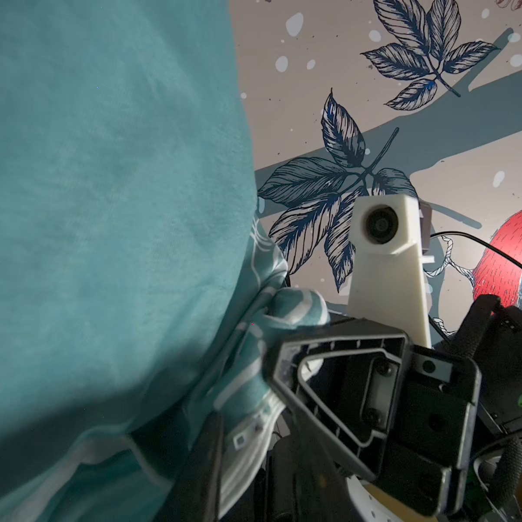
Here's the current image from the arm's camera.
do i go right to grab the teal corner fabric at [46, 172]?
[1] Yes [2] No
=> 2
